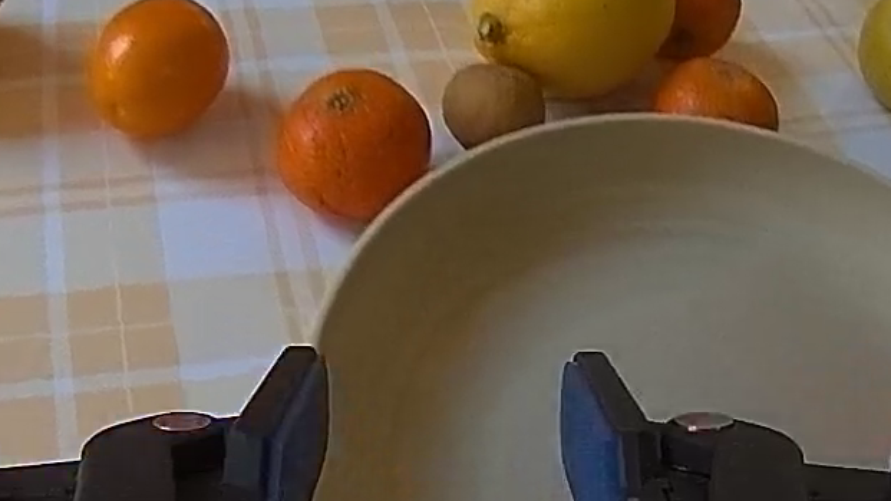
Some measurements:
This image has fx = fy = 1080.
**If the tangerine @ column 158, row 59 is going to bump into the kiwi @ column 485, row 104 by moving sideways, it has to move which way in the picture, right or left?**
right

**After mirroring the image left-to-right, would the kiwi sit to the right or left of the tangerine @ column 158, row 59?**
left

